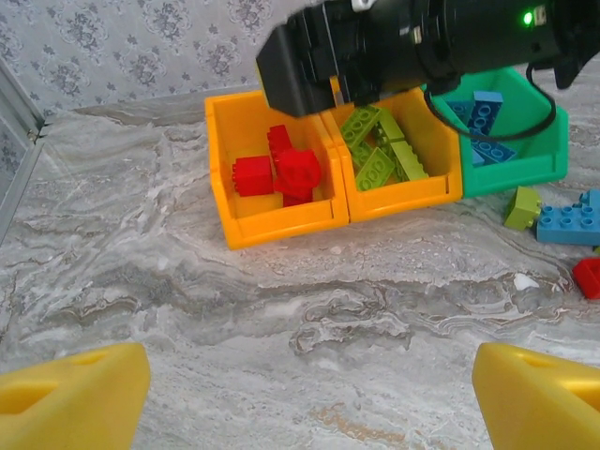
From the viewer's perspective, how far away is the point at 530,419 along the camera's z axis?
70mm

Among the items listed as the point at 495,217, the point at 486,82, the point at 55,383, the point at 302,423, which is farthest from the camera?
the point at 486,82

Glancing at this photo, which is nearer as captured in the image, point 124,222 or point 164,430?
point 164,430

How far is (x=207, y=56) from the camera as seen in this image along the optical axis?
0.56 metres

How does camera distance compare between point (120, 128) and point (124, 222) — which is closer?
point (124, 222)

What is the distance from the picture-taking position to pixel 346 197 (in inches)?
14.00

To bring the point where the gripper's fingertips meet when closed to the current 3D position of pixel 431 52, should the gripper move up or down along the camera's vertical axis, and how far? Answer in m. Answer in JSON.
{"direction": "up", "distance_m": 0.132}

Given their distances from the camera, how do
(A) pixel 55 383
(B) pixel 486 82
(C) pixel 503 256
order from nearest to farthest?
(A) pixel 55 383 < (C) pixel 503 256 < (B) pixel 486 82

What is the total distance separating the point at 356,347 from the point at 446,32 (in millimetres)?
240

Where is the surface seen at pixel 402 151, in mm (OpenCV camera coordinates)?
(110, -83, 413)

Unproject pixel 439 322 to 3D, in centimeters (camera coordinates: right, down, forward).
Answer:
(11.8, 8.6, 32.2)

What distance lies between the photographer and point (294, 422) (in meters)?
0.28

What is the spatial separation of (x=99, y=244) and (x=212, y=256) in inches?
5.04

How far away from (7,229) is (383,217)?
42.4 cm

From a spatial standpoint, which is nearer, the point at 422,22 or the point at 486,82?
the point at 422,22

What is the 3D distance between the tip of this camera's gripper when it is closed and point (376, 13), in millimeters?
213

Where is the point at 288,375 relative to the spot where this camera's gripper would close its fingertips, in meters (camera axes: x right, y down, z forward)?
(-0.015, 0.088, 0.207)

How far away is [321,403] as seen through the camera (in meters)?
0.29

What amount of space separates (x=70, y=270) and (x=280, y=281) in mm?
218

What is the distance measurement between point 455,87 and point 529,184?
212mm

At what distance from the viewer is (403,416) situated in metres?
0.28

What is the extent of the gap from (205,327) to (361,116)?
302 millimetres

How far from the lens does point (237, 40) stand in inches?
21.60

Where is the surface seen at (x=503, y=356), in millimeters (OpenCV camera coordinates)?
(44, 29, 80)

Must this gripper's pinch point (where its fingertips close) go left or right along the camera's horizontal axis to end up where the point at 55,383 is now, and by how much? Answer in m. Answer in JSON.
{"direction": "left", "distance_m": 0.049}

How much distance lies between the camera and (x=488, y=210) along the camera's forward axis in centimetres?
39.8

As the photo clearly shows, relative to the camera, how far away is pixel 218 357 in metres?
0.31
